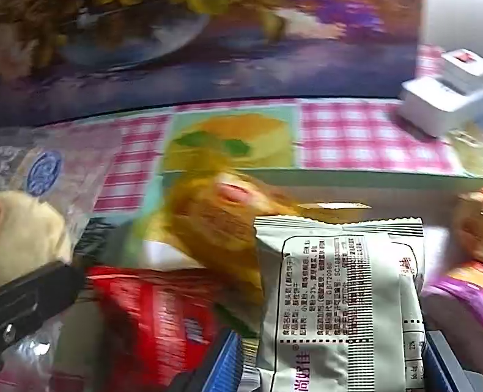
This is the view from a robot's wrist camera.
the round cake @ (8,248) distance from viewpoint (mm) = 116
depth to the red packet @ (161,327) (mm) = 161
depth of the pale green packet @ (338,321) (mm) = 105
